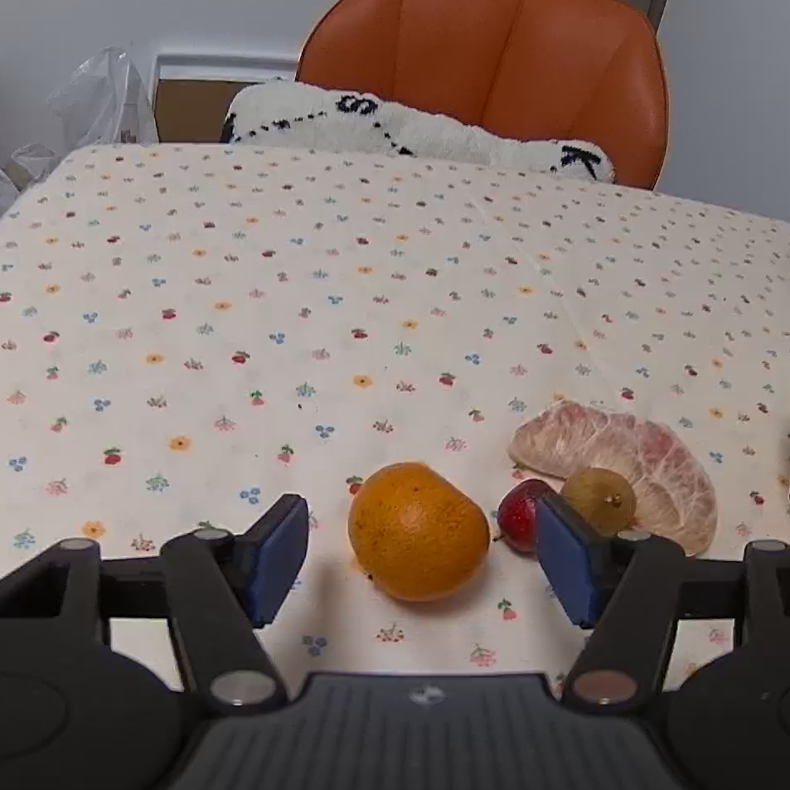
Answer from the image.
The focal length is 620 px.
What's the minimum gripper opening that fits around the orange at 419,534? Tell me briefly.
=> Around 4.0 centimeters across.
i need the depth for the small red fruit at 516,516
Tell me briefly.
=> About 19.6 centimeters.
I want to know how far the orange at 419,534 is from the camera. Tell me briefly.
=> Around 16.1 centimeters.
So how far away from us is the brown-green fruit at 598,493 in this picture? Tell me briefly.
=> I'd say 20.4 centimeters.
